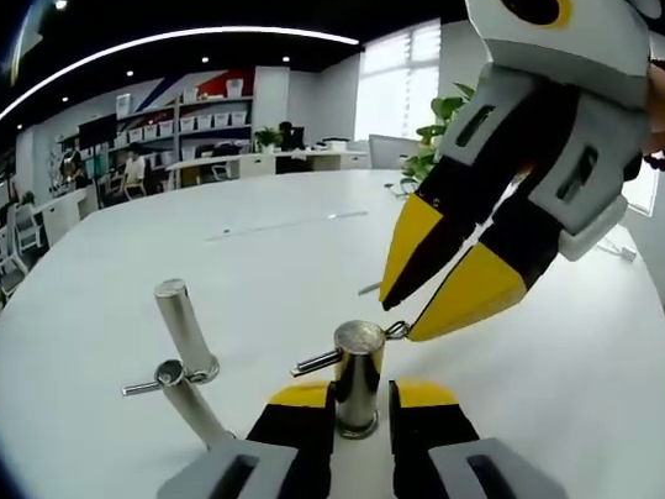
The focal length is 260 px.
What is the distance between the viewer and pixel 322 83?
199.02 inches

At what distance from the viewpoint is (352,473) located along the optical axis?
0.293ft

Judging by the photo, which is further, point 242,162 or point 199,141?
point 199,141

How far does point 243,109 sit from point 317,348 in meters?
5.53

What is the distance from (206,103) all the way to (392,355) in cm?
558.8

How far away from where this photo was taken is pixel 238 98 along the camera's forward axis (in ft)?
14.27

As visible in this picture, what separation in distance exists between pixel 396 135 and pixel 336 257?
3.67 metres

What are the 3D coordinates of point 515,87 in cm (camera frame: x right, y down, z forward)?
(7.5, -7.2, 7.5)

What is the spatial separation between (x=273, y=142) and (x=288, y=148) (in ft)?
1.45

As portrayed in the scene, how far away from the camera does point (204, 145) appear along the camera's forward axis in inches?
171.32

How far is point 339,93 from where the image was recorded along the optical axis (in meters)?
4.53

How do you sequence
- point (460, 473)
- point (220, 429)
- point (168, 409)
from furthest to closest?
point (168, 409) → point (220, 429) → point (460, 473)

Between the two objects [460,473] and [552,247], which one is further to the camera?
[552,247]

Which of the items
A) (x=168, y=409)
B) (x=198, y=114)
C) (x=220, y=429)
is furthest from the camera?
(x=198, y=114)

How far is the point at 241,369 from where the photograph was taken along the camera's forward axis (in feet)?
0.49

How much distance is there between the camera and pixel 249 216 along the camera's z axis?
18.17 inches

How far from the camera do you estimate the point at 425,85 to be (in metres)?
2.78

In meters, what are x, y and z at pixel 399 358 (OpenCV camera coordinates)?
(0.044, 0.074, 0.162)

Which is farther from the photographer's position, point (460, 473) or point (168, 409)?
point (168, 409)

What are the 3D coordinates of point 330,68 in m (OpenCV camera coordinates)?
(-0.150, -3.952, 4.726)

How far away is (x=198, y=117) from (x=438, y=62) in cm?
417.4

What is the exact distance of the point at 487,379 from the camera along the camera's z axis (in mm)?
136

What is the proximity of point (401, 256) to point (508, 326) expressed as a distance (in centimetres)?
16.4
